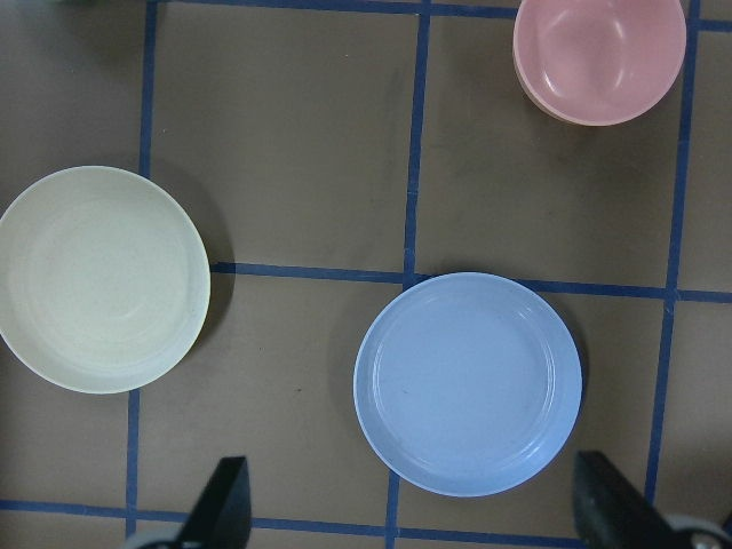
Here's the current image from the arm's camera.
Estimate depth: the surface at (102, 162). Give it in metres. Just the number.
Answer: 0.487
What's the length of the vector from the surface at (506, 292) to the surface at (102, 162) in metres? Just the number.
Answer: 0.385
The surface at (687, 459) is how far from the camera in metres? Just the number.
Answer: 0.493
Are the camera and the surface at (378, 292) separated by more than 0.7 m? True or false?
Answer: false
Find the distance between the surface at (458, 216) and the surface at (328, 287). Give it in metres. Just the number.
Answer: 0.135
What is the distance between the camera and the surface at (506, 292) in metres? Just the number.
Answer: 0.471
